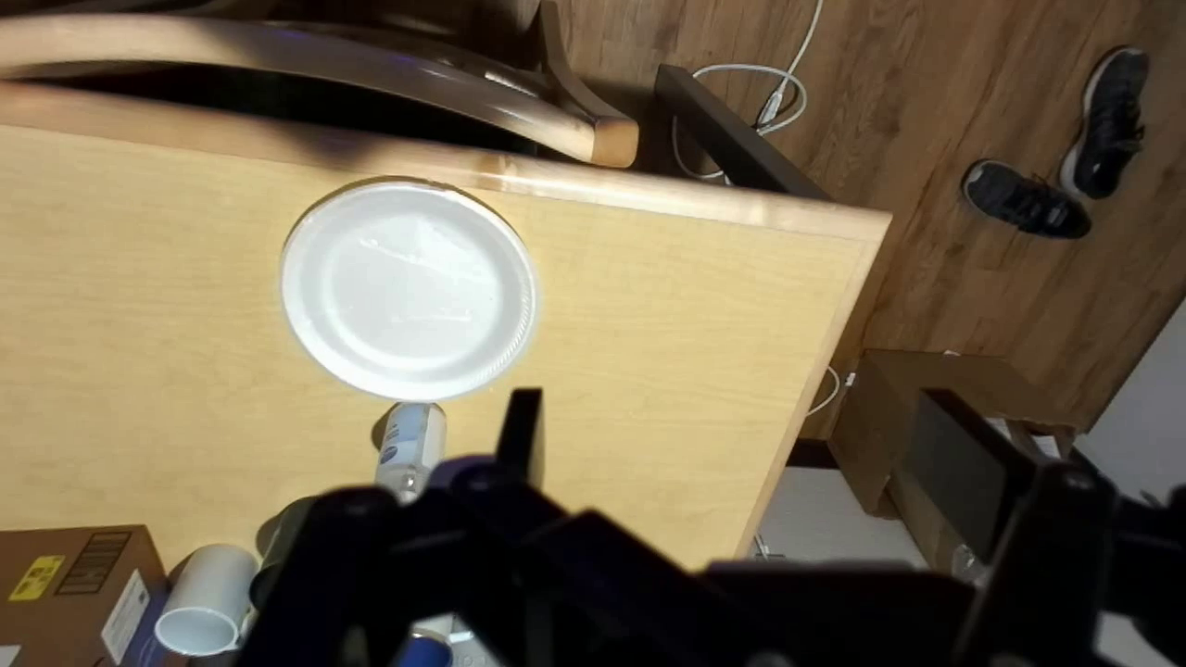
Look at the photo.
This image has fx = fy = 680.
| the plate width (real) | 22.3 centimetres |
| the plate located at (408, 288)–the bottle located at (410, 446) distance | 14.3 centimetres |
